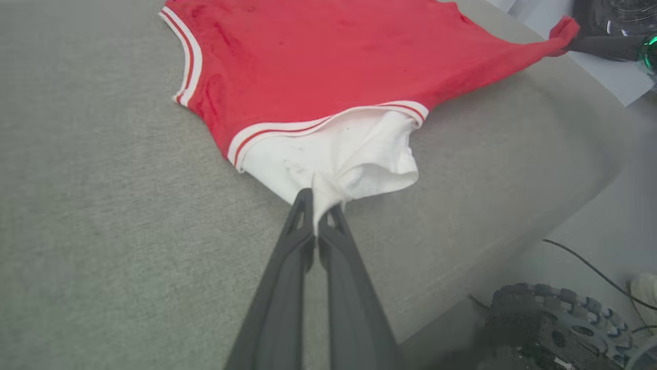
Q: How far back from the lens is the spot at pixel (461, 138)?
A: 26.4 centimetres from the camera.
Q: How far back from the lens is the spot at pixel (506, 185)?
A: 24.6 centimetres from the camera.
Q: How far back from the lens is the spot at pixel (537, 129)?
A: 30.0 centimetres from the camera.
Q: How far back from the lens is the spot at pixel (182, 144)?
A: 19.3 centimetres from the camera.
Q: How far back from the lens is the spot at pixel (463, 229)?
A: 21.0 centimetres from the camera.
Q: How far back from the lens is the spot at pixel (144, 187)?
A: 17.2 centimetres from the camera.
